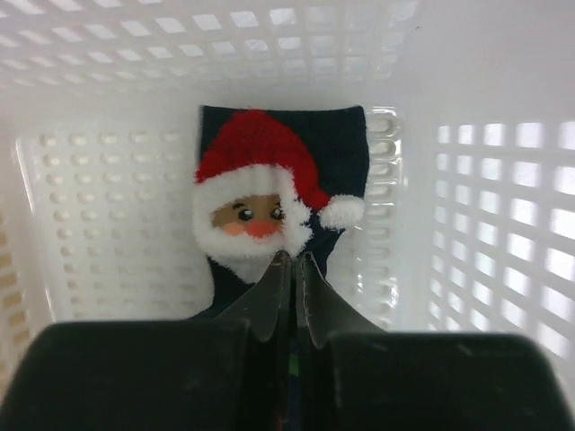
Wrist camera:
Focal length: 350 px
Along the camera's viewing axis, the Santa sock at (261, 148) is 5.8 in out.
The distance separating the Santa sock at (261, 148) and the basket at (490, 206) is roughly 3.4 in.
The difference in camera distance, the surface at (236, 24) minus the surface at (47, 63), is -0.8 in.
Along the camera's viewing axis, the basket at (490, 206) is 4.3 in out.
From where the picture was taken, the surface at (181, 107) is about 6.2 in away.
